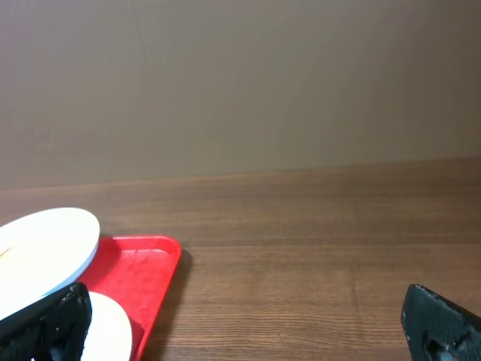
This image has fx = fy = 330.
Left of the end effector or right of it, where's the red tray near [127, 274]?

left

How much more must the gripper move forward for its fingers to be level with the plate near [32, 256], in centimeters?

27.7

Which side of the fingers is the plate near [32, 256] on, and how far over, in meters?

0.290 left

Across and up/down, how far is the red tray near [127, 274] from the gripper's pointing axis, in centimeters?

14.5 left; 19.5 down

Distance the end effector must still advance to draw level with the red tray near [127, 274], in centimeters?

23.5

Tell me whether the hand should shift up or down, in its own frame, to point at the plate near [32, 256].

down

